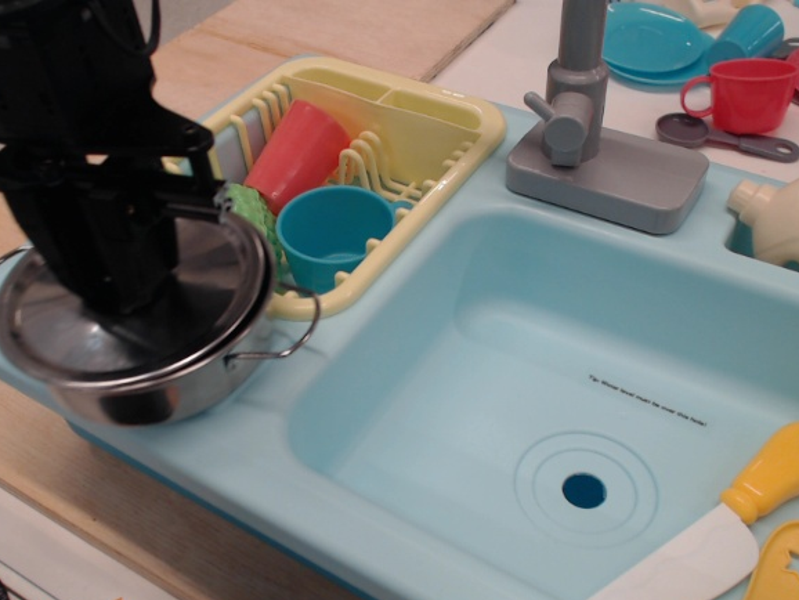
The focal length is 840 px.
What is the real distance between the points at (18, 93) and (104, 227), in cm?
4.6
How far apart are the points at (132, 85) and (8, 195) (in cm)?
5.4
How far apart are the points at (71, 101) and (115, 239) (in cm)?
4.6
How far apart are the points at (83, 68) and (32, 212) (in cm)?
5.4
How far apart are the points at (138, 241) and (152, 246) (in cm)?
2.4
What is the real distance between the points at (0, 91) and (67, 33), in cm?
2.8
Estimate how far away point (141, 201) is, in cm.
26.8
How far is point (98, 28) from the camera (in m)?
0.25
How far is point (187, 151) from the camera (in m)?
0.25
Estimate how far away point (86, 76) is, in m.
0.25
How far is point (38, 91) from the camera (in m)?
0.24
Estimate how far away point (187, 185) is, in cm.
26.3
